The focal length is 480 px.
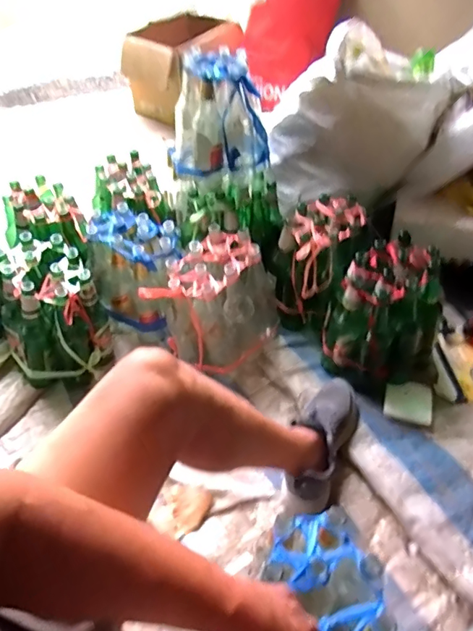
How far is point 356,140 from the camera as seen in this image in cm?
119.7

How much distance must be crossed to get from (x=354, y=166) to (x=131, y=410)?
96.7cm

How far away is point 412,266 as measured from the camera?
3.280ft

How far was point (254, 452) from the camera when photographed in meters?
0.751

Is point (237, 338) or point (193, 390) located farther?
point (237, 338)

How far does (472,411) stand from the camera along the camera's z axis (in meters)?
1.044

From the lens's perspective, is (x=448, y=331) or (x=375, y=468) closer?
(x=375, y=468)

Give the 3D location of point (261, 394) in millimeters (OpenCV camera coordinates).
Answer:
(56, 177, 1088)

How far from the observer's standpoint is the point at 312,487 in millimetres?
838

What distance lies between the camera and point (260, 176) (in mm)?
1232

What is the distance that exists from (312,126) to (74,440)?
0.979 meters

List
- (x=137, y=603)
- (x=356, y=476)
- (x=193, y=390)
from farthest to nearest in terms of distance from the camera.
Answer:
(x=356, y=476)
(x=193, y=390)
(x=137, y=603)

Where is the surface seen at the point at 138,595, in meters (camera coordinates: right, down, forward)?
(-0.078, 0.223, 0.384)

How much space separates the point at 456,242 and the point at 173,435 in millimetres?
998

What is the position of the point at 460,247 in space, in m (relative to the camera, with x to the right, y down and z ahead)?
(0.582, -0.176, 1.254)

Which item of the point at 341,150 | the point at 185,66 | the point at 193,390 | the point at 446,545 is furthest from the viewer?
the point at 341,150

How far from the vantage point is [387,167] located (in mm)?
1265

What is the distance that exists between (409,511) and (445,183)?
0.814 m

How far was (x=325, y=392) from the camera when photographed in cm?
100.6

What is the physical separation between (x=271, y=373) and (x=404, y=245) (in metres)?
0.402

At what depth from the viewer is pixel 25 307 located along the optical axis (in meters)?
0.938

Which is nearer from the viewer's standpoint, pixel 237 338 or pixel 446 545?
pixel 446 545

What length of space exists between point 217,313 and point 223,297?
4.0 cm
